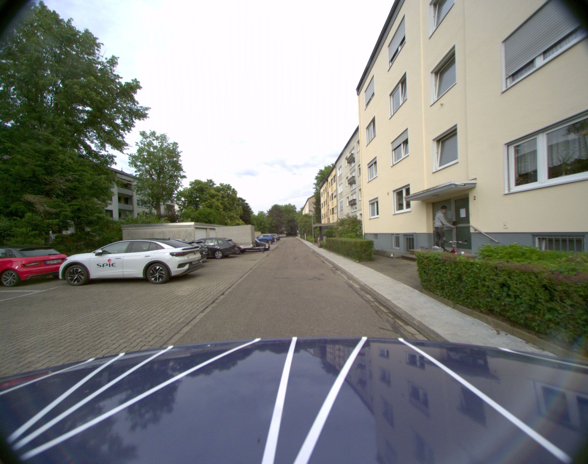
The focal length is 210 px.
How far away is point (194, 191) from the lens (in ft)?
140

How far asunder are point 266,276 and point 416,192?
306 inches

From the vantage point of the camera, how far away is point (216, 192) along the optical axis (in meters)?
41.7

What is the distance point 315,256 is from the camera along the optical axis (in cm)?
1544

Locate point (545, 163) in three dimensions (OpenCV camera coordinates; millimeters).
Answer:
(5799, -1649, 4777)

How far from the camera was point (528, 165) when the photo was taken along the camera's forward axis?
5.32m

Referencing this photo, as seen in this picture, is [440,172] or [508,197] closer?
[508,197]

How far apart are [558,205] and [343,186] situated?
89.2ft

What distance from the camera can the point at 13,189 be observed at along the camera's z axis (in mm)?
10845

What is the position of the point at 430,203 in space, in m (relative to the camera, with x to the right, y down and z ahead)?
(5.67, -1.29, 8.62)

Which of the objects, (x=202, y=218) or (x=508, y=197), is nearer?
(x=508, y=197)

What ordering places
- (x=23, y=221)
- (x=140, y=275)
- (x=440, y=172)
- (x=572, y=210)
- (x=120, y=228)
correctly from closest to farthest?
(x=572, y=210) < (x=140, y=275) < (x=440, y=172) < (x=23, y=221) < (x=120, y=228)

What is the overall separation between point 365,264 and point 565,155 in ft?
20.9

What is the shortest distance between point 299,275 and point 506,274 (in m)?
5.86

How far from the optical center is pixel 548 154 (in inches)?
190

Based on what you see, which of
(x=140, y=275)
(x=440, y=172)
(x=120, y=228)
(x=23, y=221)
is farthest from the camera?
(x=120, y=228)

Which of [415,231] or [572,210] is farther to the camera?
[415,231]

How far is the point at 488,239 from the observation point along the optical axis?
6.16 meters

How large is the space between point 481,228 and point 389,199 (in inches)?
244

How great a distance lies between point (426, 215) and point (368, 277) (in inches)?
170

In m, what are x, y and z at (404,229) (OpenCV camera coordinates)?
(5.67, -0.27, 10.72)

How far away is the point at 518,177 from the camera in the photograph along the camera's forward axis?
18.3 ft

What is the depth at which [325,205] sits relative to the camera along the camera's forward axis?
1845 inches
